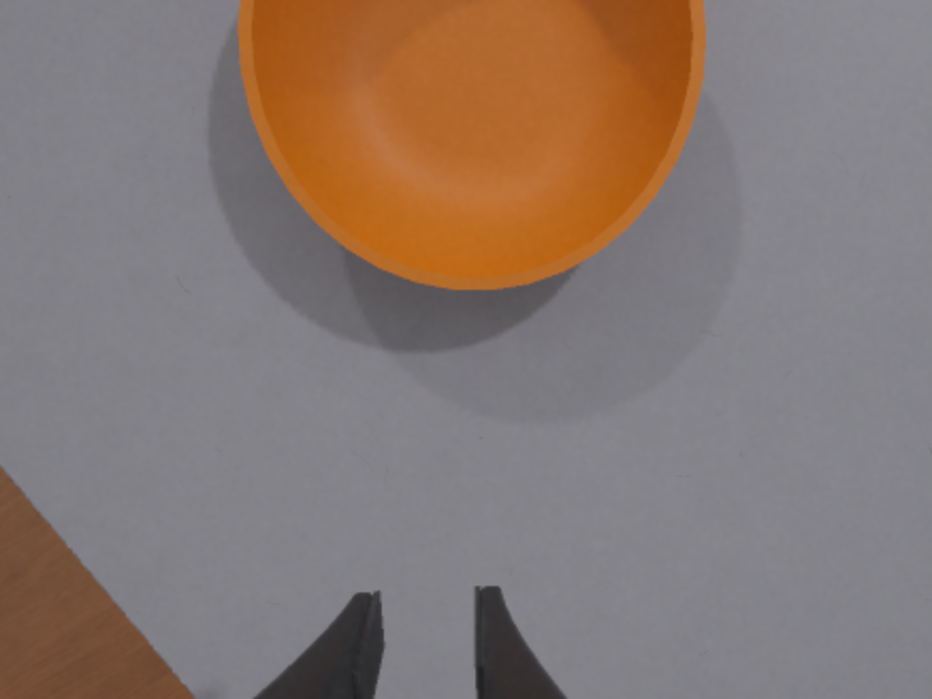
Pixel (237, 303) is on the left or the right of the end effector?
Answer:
left
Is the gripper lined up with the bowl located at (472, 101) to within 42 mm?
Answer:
no
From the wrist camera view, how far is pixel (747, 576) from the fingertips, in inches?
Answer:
~5.5 in
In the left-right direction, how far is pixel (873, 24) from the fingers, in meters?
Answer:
0.110 m to the right
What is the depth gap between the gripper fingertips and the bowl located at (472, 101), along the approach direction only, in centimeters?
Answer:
~9.9 cm
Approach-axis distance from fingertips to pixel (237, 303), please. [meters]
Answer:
~0.108 m
